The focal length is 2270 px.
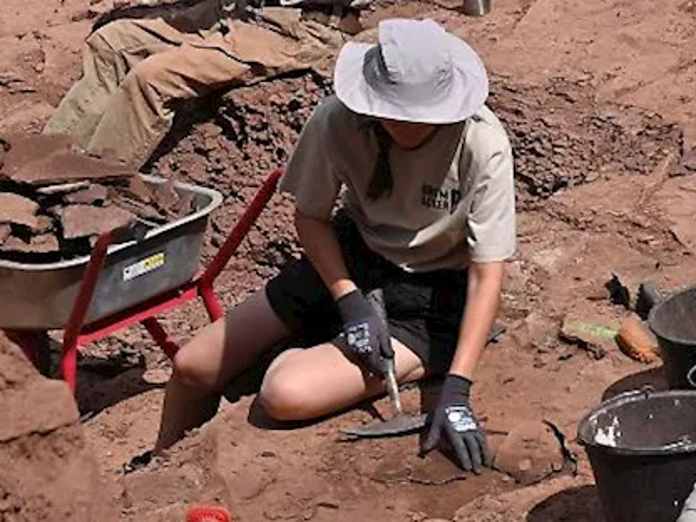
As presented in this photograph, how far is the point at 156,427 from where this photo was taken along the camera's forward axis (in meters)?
7.45

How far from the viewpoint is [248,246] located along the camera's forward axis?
8428 millimetres

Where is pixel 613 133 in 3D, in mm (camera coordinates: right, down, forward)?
(964, -465, 8197)

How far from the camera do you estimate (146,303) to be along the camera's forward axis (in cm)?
703

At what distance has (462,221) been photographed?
6.32m

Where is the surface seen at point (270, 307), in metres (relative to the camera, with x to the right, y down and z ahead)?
(-0.23, 0.13, 6.71)

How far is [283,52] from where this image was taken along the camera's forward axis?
8462 millimetres

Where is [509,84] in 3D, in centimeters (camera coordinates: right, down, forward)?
(61, -66, 848)

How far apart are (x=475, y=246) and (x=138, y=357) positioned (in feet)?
7.64

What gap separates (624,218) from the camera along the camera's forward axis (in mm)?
7683

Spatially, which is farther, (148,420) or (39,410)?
(148,420)

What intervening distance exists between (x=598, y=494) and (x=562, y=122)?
2622mm

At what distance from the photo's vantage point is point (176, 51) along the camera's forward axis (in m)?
8.39

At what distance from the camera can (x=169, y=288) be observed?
23.2 ft

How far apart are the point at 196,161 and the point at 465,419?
106 inches

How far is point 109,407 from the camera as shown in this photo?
306 inches

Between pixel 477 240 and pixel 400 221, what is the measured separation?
0.27 meters

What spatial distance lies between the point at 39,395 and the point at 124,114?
419 cm

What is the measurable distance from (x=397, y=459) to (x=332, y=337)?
1.79ft
